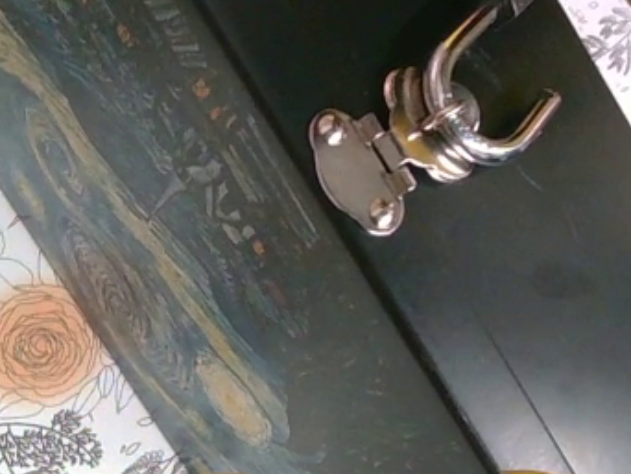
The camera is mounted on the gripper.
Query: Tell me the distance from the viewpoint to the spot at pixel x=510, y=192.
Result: 13.7 cm
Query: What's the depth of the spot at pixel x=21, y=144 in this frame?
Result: 22.2 cm
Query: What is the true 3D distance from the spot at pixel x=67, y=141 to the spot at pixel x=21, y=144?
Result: 4.1 cm
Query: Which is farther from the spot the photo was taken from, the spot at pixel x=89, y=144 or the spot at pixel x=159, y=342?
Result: the spot at pixel x=159, y=342
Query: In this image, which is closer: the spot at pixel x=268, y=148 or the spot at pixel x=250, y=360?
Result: the spot at pixel x=268, y=148
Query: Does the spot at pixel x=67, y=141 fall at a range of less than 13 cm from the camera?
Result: nope
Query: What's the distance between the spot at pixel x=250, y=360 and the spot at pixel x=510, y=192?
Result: 7.4 cm
